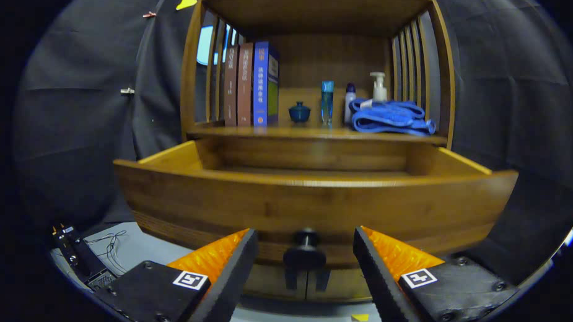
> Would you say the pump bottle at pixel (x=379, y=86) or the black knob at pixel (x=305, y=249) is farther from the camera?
The pump bottle sits farther back.
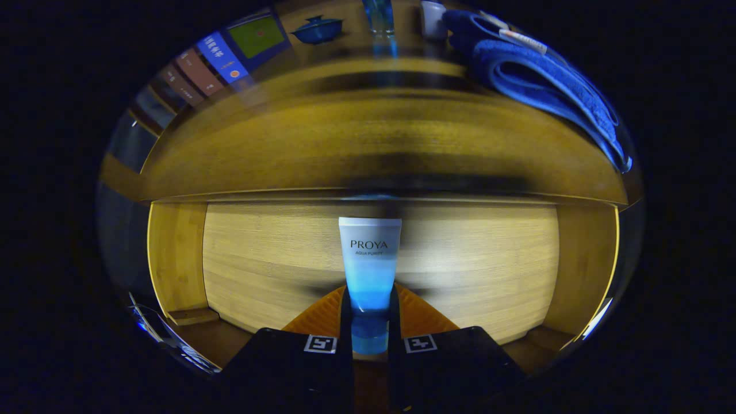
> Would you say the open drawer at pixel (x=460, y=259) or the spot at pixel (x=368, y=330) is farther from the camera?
The open drawer at pixel (x=460, y=259) sits farther back.
